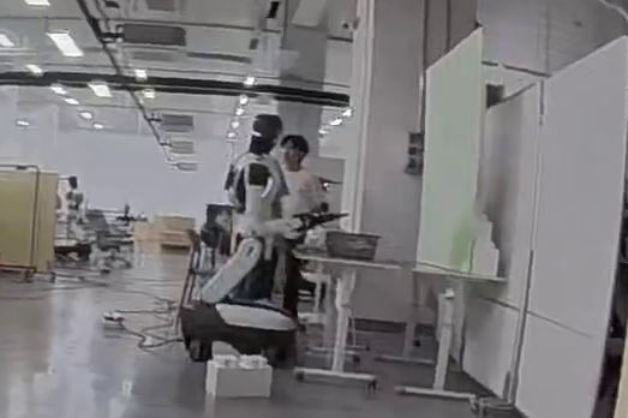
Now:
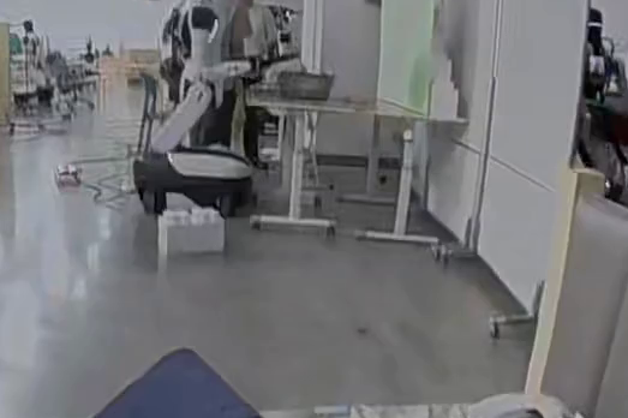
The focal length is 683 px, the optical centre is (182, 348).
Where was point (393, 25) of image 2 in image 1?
[434, 191]
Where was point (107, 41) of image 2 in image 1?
[143, 207]
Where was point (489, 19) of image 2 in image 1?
[526, 183]
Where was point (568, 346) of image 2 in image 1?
out of view
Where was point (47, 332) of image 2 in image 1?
out of view
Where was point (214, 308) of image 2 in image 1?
out of view
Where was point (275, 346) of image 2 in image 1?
out of view
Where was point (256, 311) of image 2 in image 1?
out of view
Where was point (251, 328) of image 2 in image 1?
out of view
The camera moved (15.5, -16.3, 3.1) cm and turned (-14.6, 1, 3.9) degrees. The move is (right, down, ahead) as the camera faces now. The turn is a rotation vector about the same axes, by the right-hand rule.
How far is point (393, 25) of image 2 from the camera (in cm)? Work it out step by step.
Same point in image 1: (434, 191)
Lens distortion: too large to triangulate
Depth by eye ≈ 380.0 cm
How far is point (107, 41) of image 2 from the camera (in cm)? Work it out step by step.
Same point in image 1: (143, 207)
Lens distortion: too large to triangulate
Depth by eye ≈ 657.1 cm
